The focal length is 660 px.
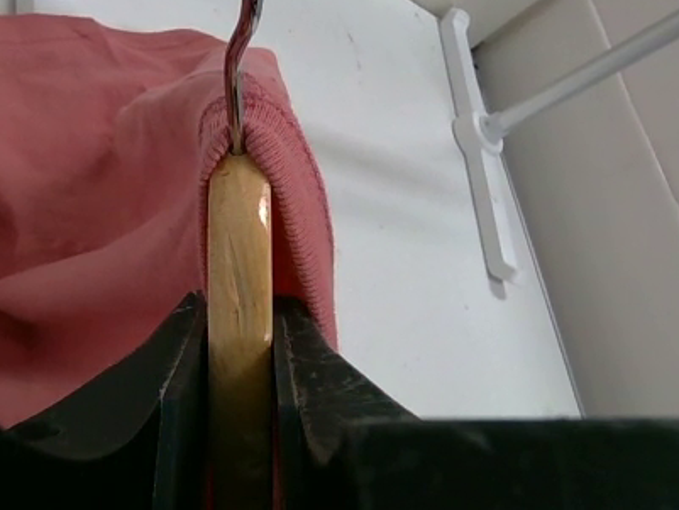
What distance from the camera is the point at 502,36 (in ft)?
3.029

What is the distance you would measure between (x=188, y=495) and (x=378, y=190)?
0.509 m

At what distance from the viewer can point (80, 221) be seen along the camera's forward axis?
0.937 ft

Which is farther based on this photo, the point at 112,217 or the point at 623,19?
the point at 623,19

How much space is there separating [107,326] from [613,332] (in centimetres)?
67.2

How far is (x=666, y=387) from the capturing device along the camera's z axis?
2.475ft

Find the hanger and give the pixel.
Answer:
[239, 260]

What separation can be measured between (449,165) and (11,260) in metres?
0.521

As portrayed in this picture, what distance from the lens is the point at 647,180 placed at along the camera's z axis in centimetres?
78.5

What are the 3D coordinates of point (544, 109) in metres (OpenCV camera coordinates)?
(0.212, -0.153, 0.713)

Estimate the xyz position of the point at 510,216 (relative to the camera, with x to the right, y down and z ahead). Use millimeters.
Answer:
(194, -45, 785)

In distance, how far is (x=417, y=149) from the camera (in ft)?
2.203

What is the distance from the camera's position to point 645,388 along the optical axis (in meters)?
0.767

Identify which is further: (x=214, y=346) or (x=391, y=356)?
(x=391, y=356)

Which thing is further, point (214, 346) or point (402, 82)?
point (402, 82)

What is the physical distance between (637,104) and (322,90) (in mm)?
424

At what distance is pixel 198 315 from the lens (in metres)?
0.124

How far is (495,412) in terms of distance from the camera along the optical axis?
0.607 metres
